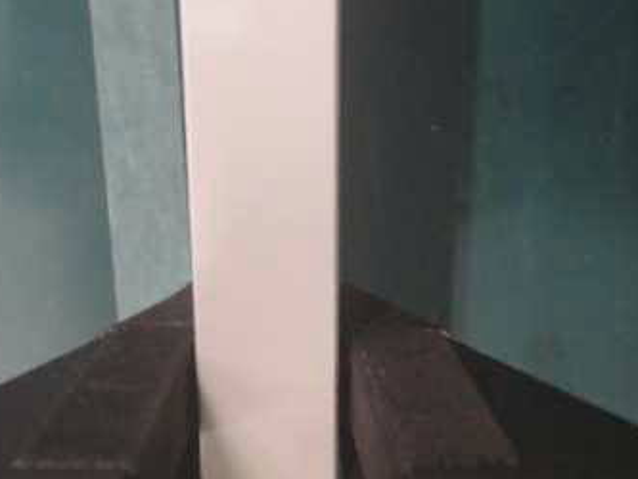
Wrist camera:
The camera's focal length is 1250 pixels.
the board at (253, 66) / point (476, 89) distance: 5.9 cm
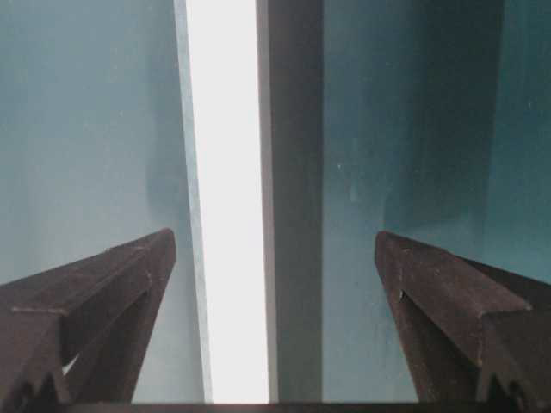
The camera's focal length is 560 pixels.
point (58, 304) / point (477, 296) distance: 6.8 cm
